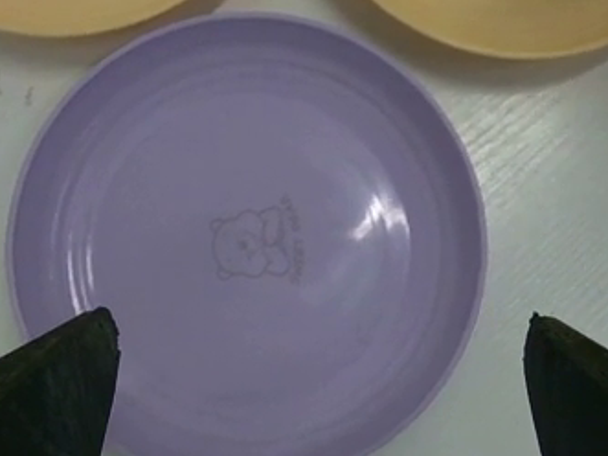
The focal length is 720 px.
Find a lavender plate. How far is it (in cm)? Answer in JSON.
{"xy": [247, 186], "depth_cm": 32.3}
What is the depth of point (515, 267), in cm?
32.7
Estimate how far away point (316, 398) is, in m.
0.317
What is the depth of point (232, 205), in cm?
32.2
